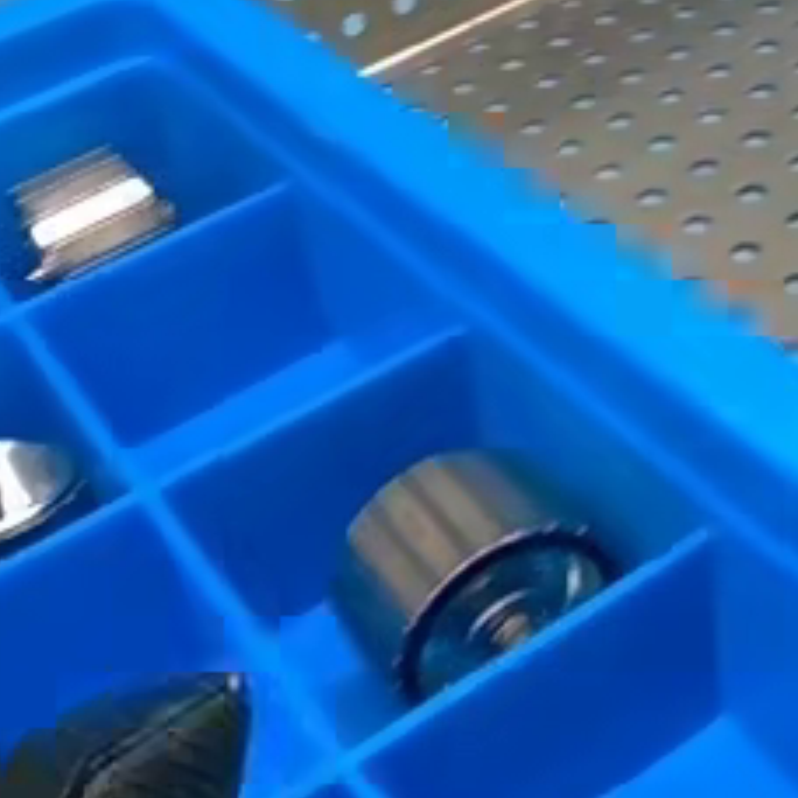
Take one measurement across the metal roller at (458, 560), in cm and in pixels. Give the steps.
Real size ≈ 3.1 cm
Edges: (352, 632), (555, 496)
Apparent size = √((555 - 352)² + (632 - 496)²) = 244 px
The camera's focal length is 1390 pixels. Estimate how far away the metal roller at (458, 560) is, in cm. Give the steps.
Distance = focal length · real size / apparent size = 1390 · 3.1 / 244 = 17.7 cm
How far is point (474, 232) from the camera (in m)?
0.179
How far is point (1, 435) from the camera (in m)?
0.213
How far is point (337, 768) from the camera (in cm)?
14.3
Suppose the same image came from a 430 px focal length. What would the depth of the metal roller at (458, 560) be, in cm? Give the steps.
Distance = focal length · real size / apparent size = 430 · 3.1 / 244 = 5.5 cm
